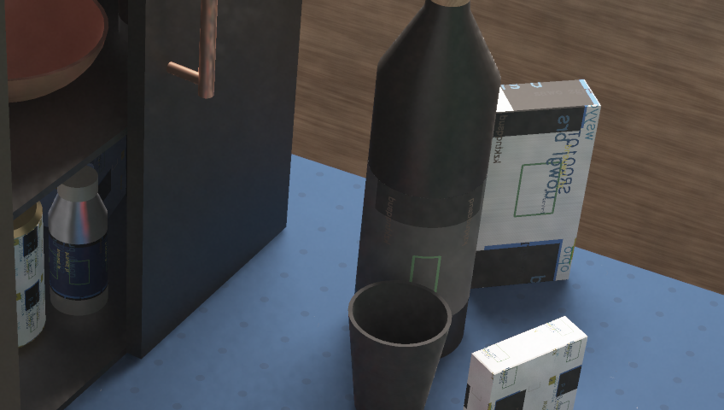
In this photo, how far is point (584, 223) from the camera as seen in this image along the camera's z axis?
6.062ft

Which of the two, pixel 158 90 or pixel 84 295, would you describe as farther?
pixel 84 295

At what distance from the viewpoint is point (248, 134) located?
138.6cm

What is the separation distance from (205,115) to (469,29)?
20.4 cm

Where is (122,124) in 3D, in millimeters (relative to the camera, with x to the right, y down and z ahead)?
(-164, -55, 1254)

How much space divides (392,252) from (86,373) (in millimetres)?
242

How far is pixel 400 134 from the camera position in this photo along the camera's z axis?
1276mm

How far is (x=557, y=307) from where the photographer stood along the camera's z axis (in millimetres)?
1459

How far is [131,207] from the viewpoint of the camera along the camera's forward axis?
1.288 meters

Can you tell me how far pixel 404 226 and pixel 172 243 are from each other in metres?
0.172

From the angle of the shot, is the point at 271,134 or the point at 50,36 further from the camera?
the point at 271,134

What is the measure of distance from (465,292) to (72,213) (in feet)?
0.981

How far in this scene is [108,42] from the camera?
133.8 centimetres

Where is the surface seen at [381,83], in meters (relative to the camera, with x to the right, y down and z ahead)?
(0.013, -0.085, 1.275)

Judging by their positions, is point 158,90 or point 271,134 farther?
point 271,134

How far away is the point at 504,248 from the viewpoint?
1.451 meters

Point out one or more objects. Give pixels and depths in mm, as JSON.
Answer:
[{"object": "box", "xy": [535, 183], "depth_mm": 1419}]

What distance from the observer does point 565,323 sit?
1.328m
